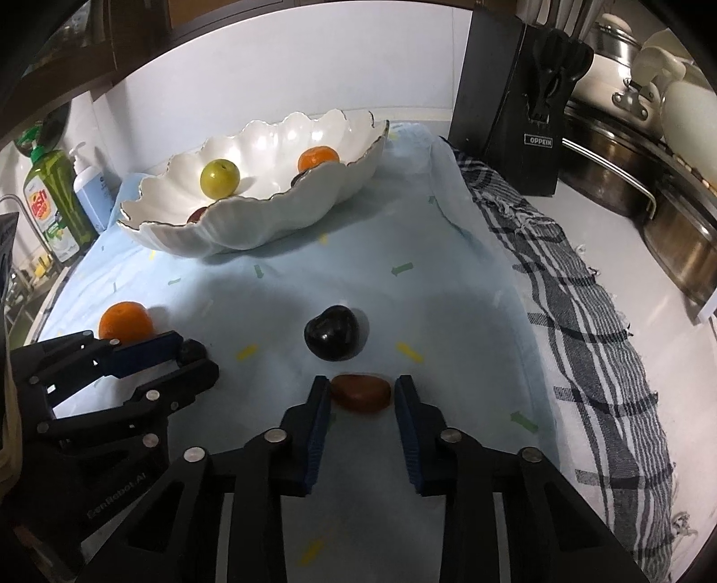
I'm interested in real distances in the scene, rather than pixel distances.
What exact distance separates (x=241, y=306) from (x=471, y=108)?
0.333m

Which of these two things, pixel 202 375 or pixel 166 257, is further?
pixel 166 257

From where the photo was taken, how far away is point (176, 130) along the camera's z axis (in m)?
0.290

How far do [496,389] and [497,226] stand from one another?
159 millimetres

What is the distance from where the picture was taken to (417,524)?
0.087m

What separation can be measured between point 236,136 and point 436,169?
0.275 metres

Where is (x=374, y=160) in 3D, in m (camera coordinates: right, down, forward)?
(0.009, -0.111, 0.186)

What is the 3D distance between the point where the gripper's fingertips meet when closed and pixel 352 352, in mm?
20

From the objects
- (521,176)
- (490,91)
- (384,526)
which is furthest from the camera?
(521,176)

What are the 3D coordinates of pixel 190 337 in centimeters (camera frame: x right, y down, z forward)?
(-11.5, 1.9, 15.9)

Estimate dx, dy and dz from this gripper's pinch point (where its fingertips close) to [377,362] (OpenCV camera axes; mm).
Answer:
(6, -10, 8)

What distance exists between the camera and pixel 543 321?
5.80 inches

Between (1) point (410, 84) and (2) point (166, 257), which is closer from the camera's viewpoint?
(2) point (166, 257)

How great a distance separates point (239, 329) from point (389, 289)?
9.6 centimetres

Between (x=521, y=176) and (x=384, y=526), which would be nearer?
(x=384, y=526)

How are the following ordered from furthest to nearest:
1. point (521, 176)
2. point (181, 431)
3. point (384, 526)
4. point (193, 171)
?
point (193, 171) > point (521, 176) > point (181, 431) > point (384, 526)

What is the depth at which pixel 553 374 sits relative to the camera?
0.123 m

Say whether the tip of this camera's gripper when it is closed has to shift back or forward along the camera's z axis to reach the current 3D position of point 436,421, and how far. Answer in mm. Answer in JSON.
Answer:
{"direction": "back", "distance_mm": 41}

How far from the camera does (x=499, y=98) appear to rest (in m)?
0.191

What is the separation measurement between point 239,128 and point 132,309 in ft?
1.065

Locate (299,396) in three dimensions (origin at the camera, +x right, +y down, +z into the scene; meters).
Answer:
(-0.031, 0.043, 0.130)

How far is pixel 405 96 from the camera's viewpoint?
0.318 metres

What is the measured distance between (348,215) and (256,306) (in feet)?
0.365

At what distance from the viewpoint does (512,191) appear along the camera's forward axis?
9.24 inches

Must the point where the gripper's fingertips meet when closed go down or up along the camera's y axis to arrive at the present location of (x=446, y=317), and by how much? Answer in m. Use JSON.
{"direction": "up", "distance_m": 0.032}

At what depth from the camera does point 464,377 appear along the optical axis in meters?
0.125

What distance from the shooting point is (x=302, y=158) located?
0.830 ft
